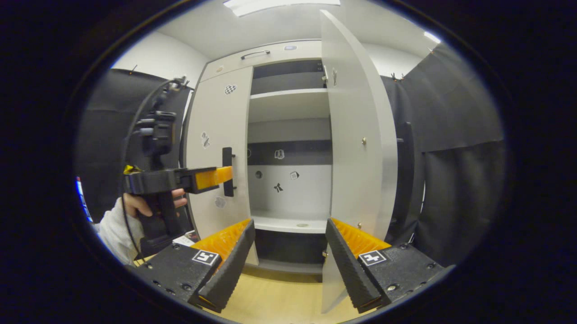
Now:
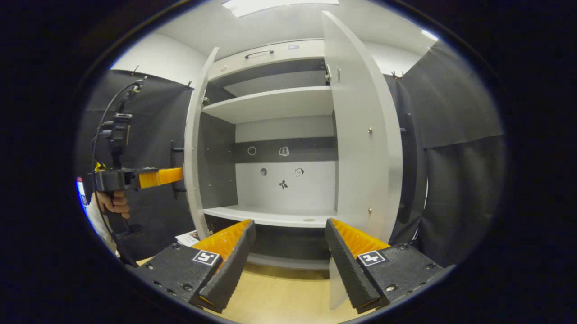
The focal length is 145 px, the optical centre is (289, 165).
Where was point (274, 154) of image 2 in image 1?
[269, 157]
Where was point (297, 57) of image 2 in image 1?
[294, 58]
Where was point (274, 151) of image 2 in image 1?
[269, 154]
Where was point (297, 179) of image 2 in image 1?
[292, 183]
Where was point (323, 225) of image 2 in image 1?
[317, 229]
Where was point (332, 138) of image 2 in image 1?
[327, 141]
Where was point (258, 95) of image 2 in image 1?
[254, 97]
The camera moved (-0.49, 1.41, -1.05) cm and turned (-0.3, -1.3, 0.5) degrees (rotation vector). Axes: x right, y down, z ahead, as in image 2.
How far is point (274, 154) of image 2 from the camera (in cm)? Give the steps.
In image 1: (269, 157)
Lens distortion: small
Corrected for the turn = (269, 157) rotated by (0.3, 1.3, -0.5) degrees = (272, 156)
Shift in x = 272 - 274 = -2 px, too small to triangulate
Estimated depth ~ 62.9 cm
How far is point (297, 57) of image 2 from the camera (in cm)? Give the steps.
In image 1: (294, 58)
Lens distortion: too large to triangulate
Estimated depth ~ 35.3 cm
